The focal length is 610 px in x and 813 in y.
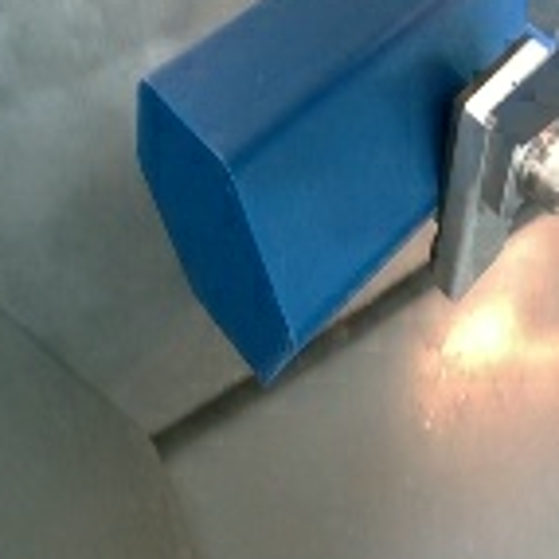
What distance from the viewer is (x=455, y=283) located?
0.139 meters

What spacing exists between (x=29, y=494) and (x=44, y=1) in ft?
0.482

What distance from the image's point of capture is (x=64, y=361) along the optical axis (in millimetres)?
260

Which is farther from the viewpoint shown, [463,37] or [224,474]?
[224,474]

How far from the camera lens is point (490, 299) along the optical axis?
308mm

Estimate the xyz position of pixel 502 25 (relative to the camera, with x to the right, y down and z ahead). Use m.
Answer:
(0.051, -0.044, 0.138)

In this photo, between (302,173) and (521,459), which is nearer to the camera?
(302,173)

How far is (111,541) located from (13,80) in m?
0.141

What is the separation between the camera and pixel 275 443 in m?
0.274

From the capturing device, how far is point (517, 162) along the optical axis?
11.2 cm

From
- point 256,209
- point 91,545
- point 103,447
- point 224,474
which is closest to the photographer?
point 256,209

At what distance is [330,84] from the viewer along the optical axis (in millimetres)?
115

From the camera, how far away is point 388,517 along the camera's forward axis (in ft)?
0.830

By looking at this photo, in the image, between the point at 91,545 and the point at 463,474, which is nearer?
the point at 91,545

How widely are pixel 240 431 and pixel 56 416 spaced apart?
79 millimetres

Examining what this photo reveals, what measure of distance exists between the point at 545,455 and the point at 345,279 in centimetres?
18.2

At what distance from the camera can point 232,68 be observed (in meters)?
0.119

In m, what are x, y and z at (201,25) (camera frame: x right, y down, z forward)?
(-0.034, -0.084, 0.276)

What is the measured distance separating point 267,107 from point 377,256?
34 mm

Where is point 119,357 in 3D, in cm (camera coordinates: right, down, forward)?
(-6.7, 2.5, 26.6)

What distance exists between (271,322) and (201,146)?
0.029 metres

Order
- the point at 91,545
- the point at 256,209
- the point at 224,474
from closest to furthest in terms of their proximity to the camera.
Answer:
the point at 256,209
the point at 91,545
the point at 224,474

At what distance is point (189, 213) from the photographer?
4.94 inches
